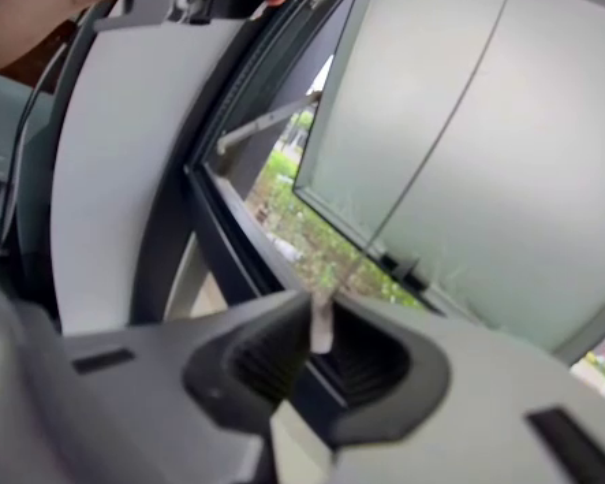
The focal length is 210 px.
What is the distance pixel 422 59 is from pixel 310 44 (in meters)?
0.281

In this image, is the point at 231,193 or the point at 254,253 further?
the point at 231,193

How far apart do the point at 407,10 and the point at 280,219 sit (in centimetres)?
197.0

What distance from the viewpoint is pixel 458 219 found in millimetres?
335

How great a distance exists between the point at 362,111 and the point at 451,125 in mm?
217

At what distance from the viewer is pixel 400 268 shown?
1.390ft

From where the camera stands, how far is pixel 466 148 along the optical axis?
0.285 metres

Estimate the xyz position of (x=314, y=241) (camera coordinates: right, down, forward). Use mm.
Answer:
(113, -4, 1909)

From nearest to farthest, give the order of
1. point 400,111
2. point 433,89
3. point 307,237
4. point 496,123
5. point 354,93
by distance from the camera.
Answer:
point 496,123 < point 433,89 < point 400,111 < point 354,93 < point 307,237

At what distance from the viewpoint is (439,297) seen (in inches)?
15.16

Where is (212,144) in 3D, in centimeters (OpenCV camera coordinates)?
(-19.4, -19.6, 38.1)

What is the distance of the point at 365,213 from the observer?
19.43 inches

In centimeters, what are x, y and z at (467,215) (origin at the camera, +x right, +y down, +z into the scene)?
(31.2, -3.7, 31.9)

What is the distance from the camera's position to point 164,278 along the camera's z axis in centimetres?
60.3

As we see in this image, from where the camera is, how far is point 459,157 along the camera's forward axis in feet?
0.983

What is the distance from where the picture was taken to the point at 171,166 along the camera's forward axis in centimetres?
40.9

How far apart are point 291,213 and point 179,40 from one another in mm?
1814

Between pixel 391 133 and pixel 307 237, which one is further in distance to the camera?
pixel 307 237

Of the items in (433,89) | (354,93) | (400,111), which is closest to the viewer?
(433,89)

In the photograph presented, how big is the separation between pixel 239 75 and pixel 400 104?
34.9 cm

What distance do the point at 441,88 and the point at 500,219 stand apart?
0.916 feet

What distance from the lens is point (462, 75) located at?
0.237 m

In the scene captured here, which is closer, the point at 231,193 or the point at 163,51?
the point at 163,51
